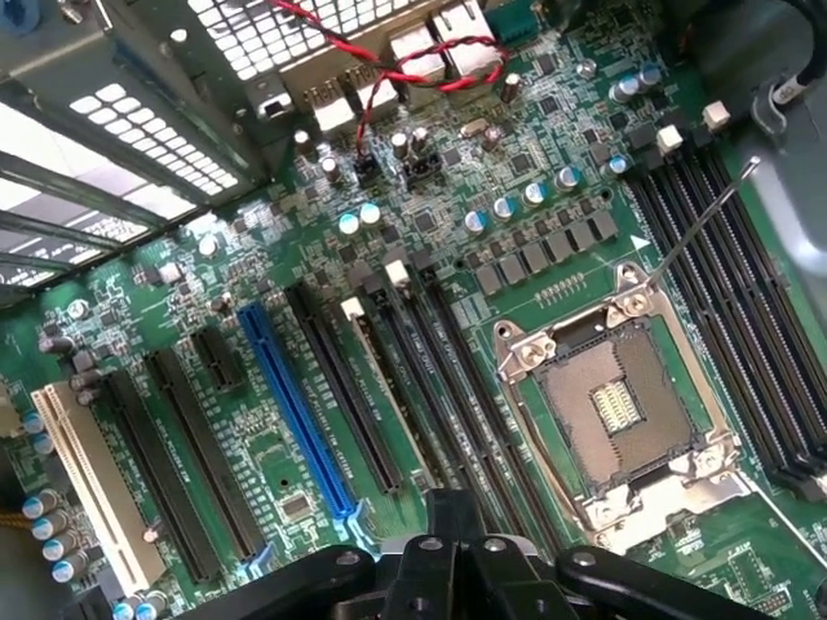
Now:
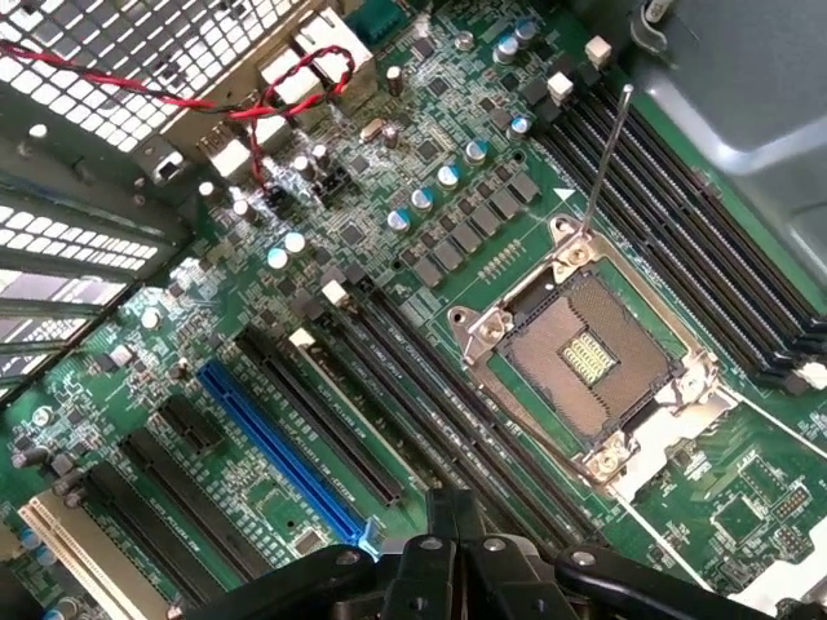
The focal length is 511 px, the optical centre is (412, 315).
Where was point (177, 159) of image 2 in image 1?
[285, 101]
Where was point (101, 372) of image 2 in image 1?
[145, 283]
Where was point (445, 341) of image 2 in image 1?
[484, 350]
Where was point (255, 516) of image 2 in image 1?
[252, 464]
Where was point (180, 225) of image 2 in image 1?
[261, 165]
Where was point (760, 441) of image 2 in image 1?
[757, 535]
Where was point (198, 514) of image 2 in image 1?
[201, 447]
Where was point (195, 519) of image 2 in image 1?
[197, 452]
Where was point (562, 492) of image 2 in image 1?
[554, 528]
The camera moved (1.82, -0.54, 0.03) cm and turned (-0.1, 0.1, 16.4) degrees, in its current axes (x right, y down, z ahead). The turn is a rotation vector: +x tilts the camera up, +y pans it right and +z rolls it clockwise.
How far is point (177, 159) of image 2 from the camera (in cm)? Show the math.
In image 1: (285, 101)
Lens distortion: small
Corrected for the turn = (285, 101) rotated by (0.1, -0.1, -16.4) degrees = (229, 145)
Disparity in x = 229 - 177 = 52 px
Pixels from centre = 229 - 412 = -183 px
Depth = (focal length × move right - pixels from centre × move ahead) / disparity = (511 × 1.82 - (-183) × 0.03) / 52 = (930.02 - (-5.49)) / 52 = 935.51 / 52 = 18.0 cm
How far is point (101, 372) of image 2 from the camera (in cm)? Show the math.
In image 1: (145, 283)
Lens distortion: small
Corrected for the turn = (145, 283) rotated by (0.1, -0.1, -16.4) degrees = (146, 359)
Disparity in x = 146 - 101 = 45 px
Pixels from centre = 146 - 412 = -266 px
Depth = (focal length × move right - pixels from centre × move ahead) / disparity = (511 × 1.82 - (-266) × 0.03) / 45 = (930.02 - (-7.98)) / 45 = 938 / 45 = 20.8 cm
